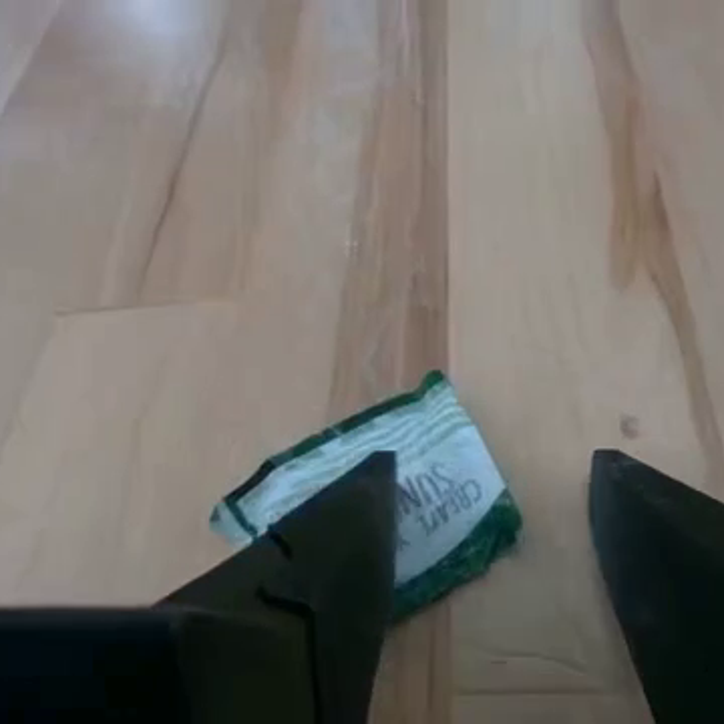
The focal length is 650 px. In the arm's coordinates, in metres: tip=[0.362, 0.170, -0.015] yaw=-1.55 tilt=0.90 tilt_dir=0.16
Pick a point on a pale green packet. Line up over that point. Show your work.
Pale green packet: at (459, 515)
Going straight down, the gripper lands at: (493, 475)
Error right in the picture: about -0.004 m
Error up in the picture: about -0.009 m
Picture right, in the arm's axes = (cos(yaw), sin(yaw)) = (cos(-1.55), sin(-1.55)) = (0.021, -1.000)
Picture up, in the arm's axes = (-sin(yaw), cos(yaw)) = (1.000, 0.021)
Move = error right * picture right + error up * picture up = -0.004 * (0.021, -1.000) + (-0.009) * (1.000, 0.021) = (-0.009, 0.004) m
Target = tip + move = (0.362, 0.170) + (-0.009, 0.004) = (0.353, 0.174) m
Distance to move = sqrt((-0.009)^2 + 0.004^2) = 0.010 m
Lined up before the move (within 0.02 m)? 0.010 < 0.02, so yes
